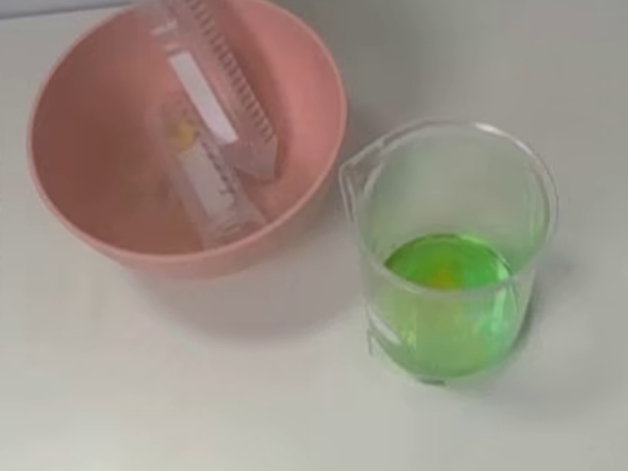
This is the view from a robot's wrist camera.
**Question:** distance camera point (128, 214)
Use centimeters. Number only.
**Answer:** 49.6

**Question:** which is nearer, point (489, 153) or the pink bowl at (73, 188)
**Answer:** point (489, 153)

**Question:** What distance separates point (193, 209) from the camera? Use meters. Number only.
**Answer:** 0.498

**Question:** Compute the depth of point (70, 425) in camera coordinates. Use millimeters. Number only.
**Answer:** 471

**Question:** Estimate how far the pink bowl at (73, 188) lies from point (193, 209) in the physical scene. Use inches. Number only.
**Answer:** 2.5

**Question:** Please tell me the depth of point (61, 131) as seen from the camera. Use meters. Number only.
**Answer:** 0.468

